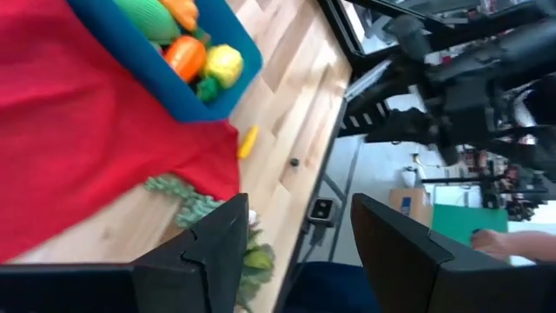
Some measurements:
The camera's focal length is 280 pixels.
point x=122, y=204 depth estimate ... 28.2 centimeters
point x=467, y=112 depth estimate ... 26.8 centimeters
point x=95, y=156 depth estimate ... 26.4 centimeters
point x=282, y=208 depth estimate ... 48.0 centimeters
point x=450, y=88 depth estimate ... 28.4 centimeters
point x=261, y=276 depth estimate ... 31.4 centimeters
